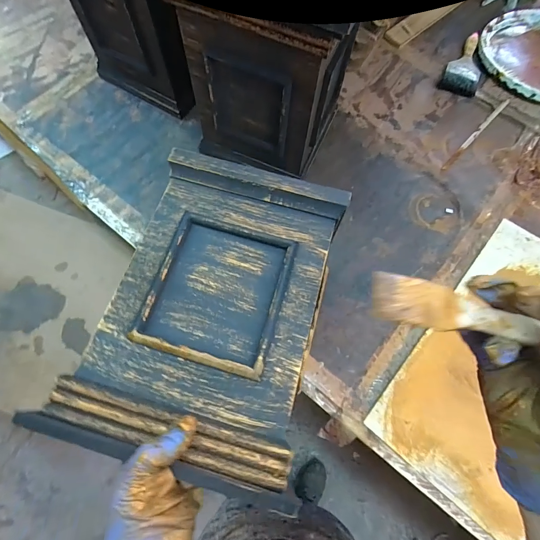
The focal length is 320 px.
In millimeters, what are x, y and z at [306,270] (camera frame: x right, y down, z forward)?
(37, 0, 326)

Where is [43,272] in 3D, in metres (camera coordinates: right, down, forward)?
(-0.605, 0.008, 0.855)

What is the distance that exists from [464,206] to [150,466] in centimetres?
63.1

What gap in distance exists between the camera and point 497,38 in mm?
721

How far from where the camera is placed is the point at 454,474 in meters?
0.43

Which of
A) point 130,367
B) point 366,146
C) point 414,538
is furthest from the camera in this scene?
point 414,538

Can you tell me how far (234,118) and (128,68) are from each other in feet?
0.91

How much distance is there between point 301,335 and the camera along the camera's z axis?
30.1 cm

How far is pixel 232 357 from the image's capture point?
0.29 m

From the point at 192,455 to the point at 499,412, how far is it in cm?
23.0

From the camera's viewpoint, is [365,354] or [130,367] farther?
[365,354]

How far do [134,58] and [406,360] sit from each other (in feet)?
2.23

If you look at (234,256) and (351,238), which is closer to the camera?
(234,256)

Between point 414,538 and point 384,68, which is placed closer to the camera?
point 384,68

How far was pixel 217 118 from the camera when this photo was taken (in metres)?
0.51

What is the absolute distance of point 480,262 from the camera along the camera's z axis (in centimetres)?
55.4

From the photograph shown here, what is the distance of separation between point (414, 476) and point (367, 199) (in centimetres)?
43.5

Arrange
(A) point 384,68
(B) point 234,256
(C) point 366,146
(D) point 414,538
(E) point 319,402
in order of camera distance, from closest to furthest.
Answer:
1. (B) point 234,256
2. (E) point 319,402
3. (C) point 366,146
4. (A) point 384,68
5. (D) point 414,538

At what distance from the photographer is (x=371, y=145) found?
0.63m

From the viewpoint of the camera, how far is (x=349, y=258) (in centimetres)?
55.3

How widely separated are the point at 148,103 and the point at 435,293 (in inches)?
25.81

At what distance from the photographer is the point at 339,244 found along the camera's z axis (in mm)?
563

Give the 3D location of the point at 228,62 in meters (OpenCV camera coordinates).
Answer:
(-0.054, -0.267, 0.413)
